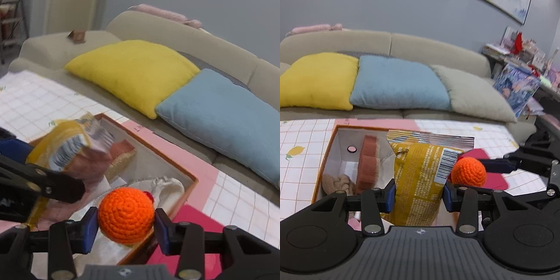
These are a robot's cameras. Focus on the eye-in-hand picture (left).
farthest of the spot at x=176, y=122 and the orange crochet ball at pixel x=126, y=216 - The spot at x=176, y=122
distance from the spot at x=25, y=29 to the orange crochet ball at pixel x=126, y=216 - 267.4 centimeters
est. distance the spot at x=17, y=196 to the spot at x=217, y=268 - 22.3 centimeters
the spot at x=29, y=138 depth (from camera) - 47.2 centimeters
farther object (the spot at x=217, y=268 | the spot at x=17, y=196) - The spot at x=217, y=268
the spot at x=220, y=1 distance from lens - 113.0 centimeters
